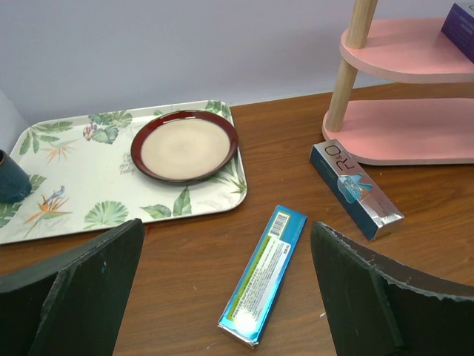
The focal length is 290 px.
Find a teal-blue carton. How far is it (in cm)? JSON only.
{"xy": [244, 318], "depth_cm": 33.5}
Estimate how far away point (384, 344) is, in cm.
7.5
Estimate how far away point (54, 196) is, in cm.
50.6
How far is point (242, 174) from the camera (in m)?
0.52
